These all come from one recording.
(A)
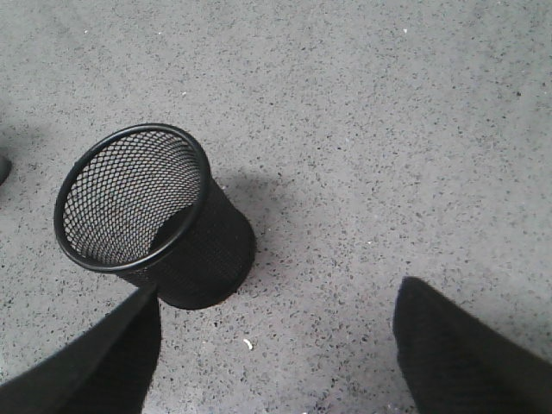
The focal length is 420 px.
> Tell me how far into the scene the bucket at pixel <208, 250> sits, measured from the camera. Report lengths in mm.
234 mm
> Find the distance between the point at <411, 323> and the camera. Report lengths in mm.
103 mm
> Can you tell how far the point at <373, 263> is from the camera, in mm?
273 mm
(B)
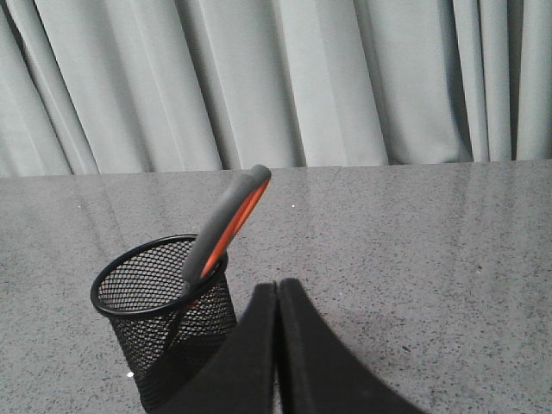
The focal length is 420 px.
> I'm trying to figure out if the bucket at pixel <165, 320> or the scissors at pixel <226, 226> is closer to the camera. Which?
the scissors
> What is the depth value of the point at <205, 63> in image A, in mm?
402 mm
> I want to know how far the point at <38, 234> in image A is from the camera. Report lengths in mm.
348 mm
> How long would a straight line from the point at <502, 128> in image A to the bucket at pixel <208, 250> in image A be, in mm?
219 mm
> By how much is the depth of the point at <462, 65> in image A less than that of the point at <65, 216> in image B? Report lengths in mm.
333 mm
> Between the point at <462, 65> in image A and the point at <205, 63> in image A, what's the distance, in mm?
225 mm
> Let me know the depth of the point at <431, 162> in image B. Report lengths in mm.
667 mm
